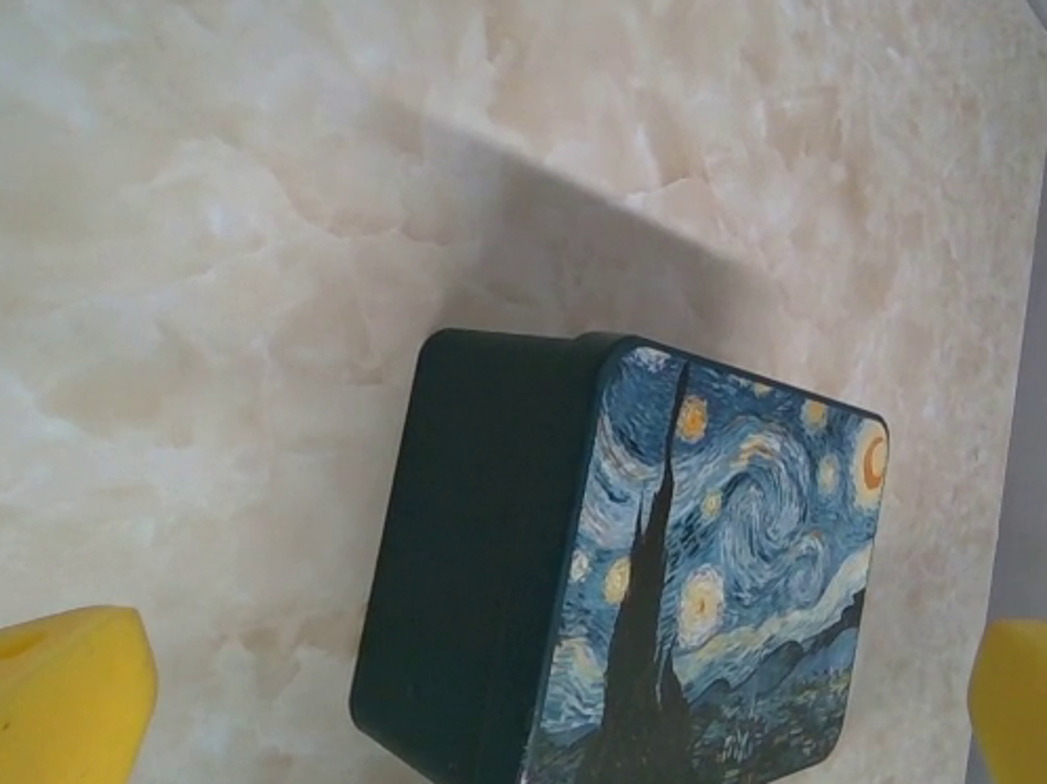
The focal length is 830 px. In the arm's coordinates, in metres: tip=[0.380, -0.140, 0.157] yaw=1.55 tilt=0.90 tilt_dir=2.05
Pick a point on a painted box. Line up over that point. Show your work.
Painted box: at (717, 560)
Where the gripper would land: (109, 474)
Offset right in the picture ≈ 0.135 m
Offset up in the picture ≈ -0.034 m
Picture right, in the arm's axes = (cos(yaw), sin(yaw)) = (cos(1.55), sin(1.55)) = (0.021, 1.000)
Picture up, in the arm's axes = (-sin(yaw), cos(yaw)) = (-1.000, 0.021)
Move = offset right × picture right + offset up × picture up = 0.135 × (0.021, 1.000) + (-0.034) × (-1.000, 0.021) = (0.037, 0.134) m
Target = tip + move = (0.380, -0.140) + (0.037, 0.134) = (0.417, -0.006) m
Distance to move = √(0.037² + 0.134²) = 0.139 m
Lined up before moving (within 0.02 m)? 0.139 ≥ 0.02, so no
